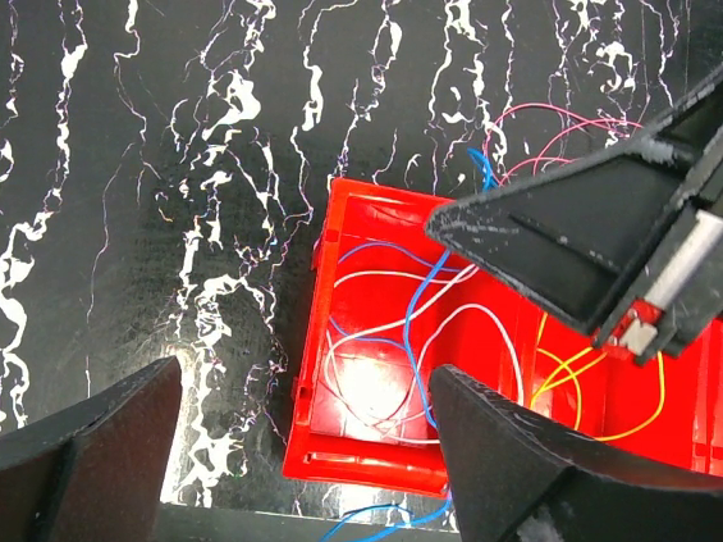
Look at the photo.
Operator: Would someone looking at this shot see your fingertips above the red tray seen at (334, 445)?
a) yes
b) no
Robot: a)
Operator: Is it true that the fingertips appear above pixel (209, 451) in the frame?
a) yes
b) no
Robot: a)
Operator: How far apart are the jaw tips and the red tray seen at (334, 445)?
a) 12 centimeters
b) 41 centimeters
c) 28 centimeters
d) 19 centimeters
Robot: d)
